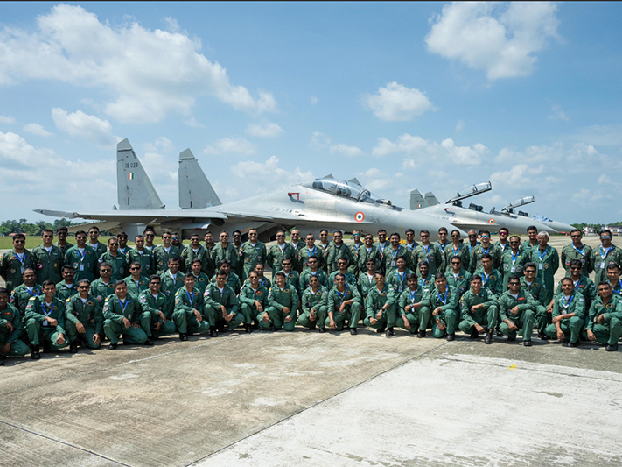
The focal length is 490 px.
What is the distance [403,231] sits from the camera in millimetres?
13235

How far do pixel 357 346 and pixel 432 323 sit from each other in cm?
131

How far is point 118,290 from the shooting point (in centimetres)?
659

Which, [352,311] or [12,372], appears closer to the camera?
[12,372]

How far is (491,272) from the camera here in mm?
7425

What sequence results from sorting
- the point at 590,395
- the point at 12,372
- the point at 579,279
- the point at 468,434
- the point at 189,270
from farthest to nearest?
1. the point at 189,270
2. the point at 579,279
3. the point at 12,372
4. the point at 590,395
5. the point at 468,434

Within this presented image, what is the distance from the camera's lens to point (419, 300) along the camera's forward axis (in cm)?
721

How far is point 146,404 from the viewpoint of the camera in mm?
4232

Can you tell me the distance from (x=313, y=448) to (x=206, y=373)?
2176 mm

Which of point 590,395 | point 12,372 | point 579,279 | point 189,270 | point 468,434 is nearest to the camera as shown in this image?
point 468,434

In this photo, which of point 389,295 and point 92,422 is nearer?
point 92,422

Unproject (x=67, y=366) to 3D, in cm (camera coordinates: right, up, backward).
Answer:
(-276, -151, -552)

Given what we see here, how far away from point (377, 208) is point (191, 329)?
23.9 ft

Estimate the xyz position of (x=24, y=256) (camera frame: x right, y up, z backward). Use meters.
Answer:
(-4.20, -0.33, -7.12)

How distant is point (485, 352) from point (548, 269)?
8.07 feet

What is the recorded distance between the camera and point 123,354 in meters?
6.12

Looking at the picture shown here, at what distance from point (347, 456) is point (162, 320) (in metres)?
4.39

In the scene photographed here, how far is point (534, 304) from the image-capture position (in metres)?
6.57

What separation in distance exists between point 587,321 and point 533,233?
2.02 metres

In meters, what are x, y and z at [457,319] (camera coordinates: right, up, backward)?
(2.04, -1.19, -6.83)

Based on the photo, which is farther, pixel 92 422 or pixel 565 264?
pixel 565 264

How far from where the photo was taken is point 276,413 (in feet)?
13.0

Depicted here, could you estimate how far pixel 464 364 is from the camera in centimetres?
548
